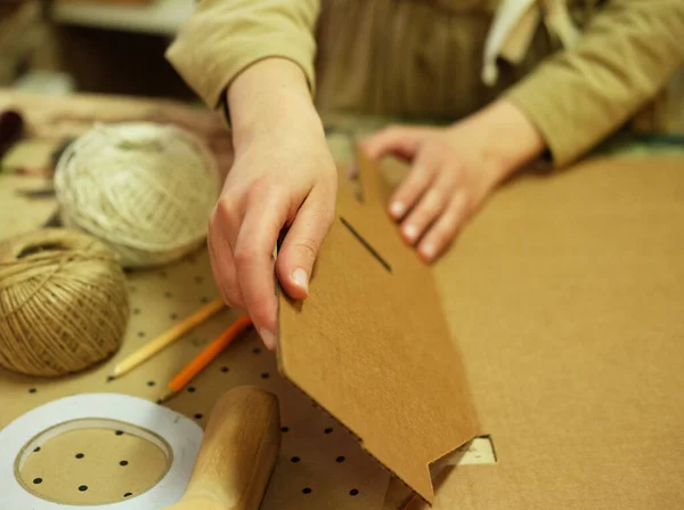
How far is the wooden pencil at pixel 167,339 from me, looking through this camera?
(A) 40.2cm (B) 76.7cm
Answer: B
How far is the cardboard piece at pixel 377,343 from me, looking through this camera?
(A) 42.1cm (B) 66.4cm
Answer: B
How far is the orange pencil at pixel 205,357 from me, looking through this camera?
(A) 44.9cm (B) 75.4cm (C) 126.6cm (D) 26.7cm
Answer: B
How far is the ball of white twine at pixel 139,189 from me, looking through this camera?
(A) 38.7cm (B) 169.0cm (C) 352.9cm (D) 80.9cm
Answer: D
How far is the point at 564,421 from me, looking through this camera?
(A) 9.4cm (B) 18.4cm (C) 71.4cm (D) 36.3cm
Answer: C
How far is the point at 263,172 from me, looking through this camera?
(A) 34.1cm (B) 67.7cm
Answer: B
